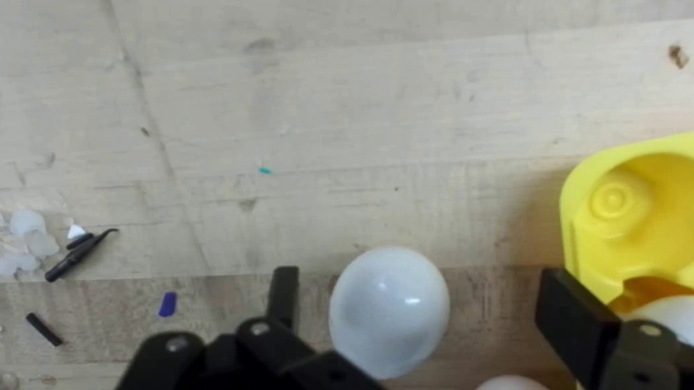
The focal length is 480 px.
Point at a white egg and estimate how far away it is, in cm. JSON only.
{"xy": [390, 310], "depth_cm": 17.3}
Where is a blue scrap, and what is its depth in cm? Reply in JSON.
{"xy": [168, 304], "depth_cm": 22.7}
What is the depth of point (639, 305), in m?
0.19
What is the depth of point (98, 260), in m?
0.22
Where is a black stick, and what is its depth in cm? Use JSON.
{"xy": [44, 329], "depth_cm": 23.8}
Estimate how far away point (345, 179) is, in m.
0.20
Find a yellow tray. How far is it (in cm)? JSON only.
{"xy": [644, 192], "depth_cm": 18.5}
